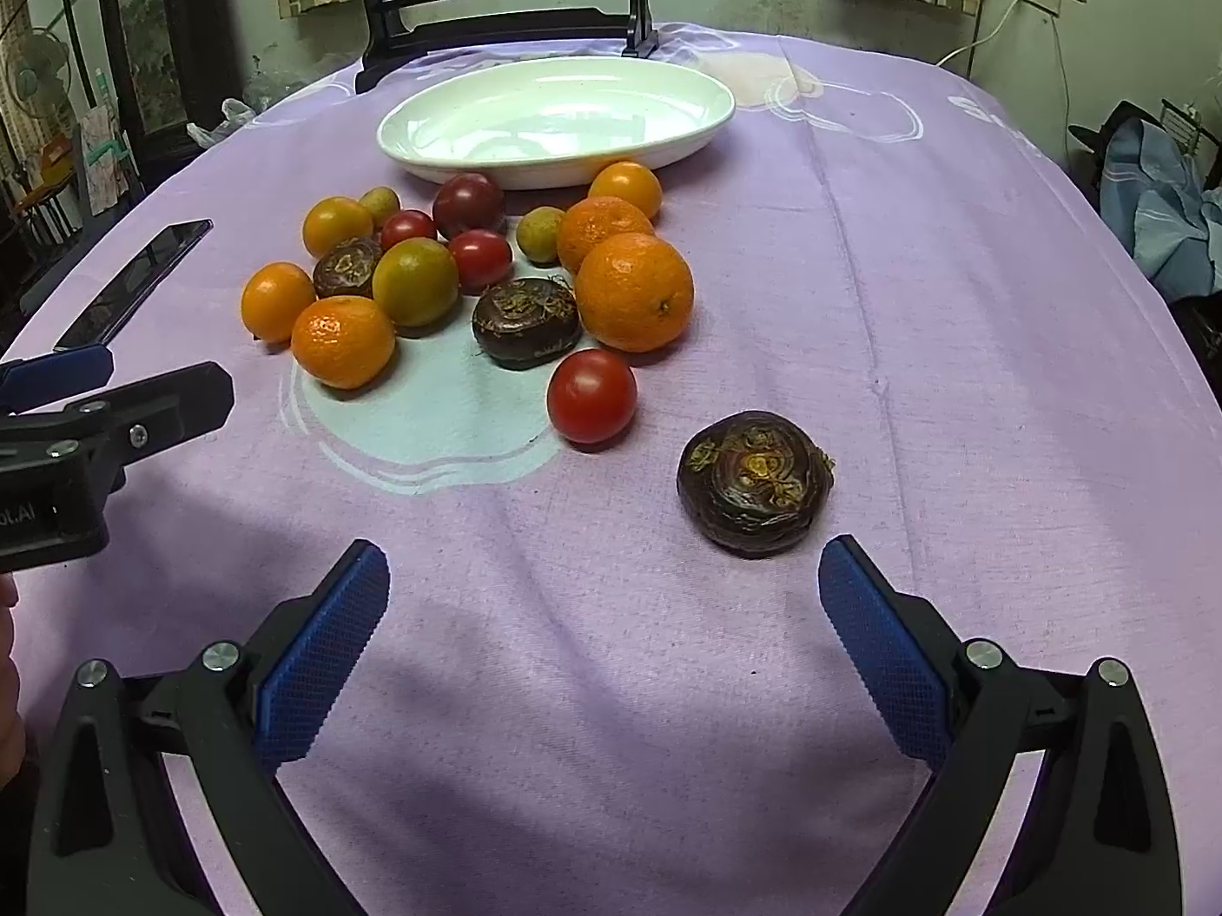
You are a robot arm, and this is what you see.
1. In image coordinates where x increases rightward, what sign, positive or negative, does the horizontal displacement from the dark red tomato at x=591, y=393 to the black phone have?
Negative.
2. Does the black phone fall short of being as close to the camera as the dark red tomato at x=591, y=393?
Yes.
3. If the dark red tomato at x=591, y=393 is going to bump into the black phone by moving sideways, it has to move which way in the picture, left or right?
Left.
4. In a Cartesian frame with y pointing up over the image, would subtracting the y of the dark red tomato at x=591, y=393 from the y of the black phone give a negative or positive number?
Positive.
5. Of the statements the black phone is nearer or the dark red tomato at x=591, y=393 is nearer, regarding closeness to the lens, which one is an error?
The black phone is nearer.
